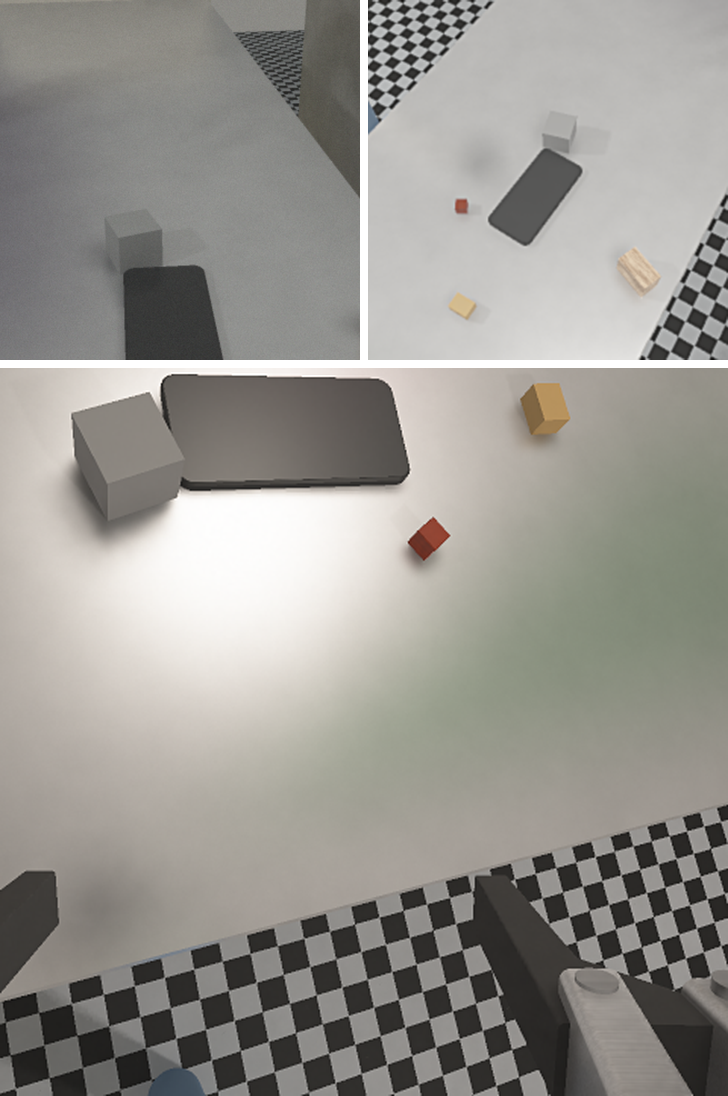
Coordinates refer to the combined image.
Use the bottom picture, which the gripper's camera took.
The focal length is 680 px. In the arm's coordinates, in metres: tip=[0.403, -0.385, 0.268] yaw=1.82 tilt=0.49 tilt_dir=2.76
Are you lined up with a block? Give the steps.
Block: pixel (127, 454)
Spot straight below the gripper: (157, 880)
Gap right in the image ≈ -0.029 m
Gap up in the image ≈ 0.222 m
Image right, in the arm's axes = (cos(yaw), sin(yaw)) = (cos(1.82), sin(1.82)) = (-0.247, 0.969)
Image up, in the arm's axes = (-sin(yaw), cos(yaw)) = (-0.969, -0.247)
Move = gap right × image right + gap up × image up = -0.029 × (-0.247, 0.969) + 0.222 × (-0.969, -0.247) = (-0.208, -0.083) m
Target = tip + move = (0.403, -0.385) + (-0.208, -0.083) = (0.195, -0.468) m
Length of the move = √((-0.208)² + (-0.083)²) = 0.224 m
Lined up (within 0.02 m)? 0.224 ≥ 0.02, so no
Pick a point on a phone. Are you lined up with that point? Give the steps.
Phone: pixel (284, 432)
Spot straight below the gripper: (157, 880)
Gap right in the image ≈ 0.064 m
Gap up in the image ≈ 0.277 m
Image right, in the arm's axes = (cos(yaw), sin(yaw)) = (cos(1.82), sin(1.82)) = (-0.247, 0.969)
Image up, in the arm's axes = (-sin(yaw), cos(yaw)) = (-0.969, -0.247)
Move = gap right × image right + gap up × image up = 0.064 × (-0.247, 0.969) + 0.277 × (-0.969, -0.247) = (-0.284, -0.006) m
Target = tip + move = (0.403, -0.385) + (-0.284, -0.006) = (0.119, -0.391) m
Length of the move = √((-0.284)² + (-0.006)²) = 0.284 m
Lined up (within 0.02 m)? 0.284 ≥ 0.02, so no
